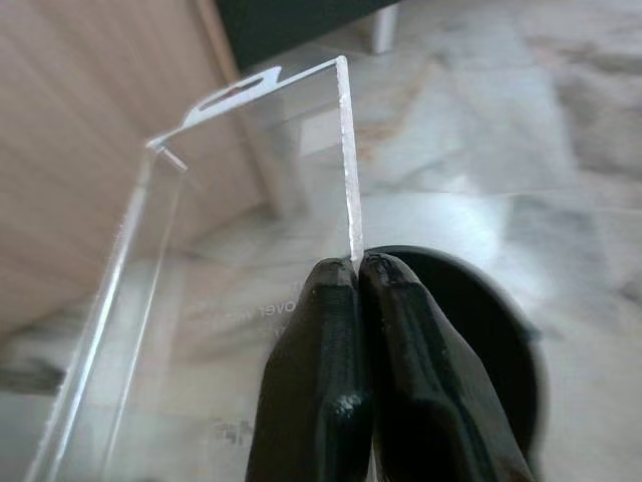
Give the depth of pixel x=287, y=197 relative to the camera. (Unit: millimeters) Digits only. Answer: 170
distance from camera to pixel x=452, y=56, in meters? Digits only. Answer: 0.91
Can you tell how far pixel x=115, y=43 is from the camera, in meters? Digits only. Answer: 0.34
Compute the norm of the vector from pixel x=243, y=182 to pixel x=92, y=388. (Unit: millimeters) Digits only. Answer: 97
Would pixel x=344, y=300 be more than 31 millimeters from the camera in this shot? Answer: yes
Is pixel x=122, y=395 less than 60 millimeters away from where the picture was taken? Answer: no
